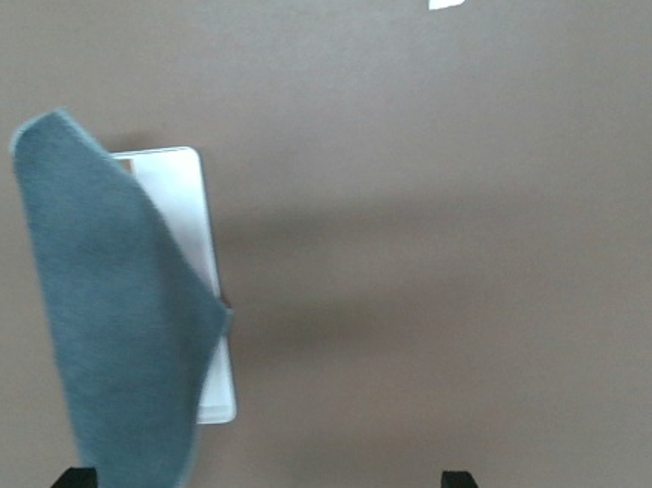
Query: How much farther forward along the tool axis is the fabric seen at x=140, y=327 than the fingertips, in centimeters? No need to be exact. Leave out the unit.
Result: 21
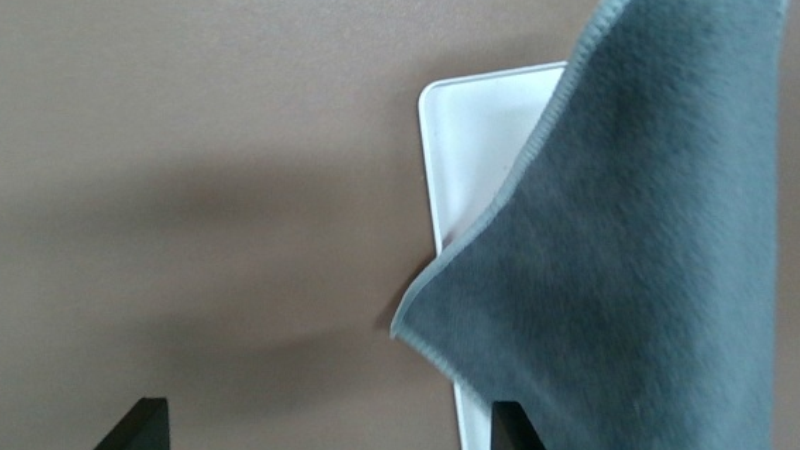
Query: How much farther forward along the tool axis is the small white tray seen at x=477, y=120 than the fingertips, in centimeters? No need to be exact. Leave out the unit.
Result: 10
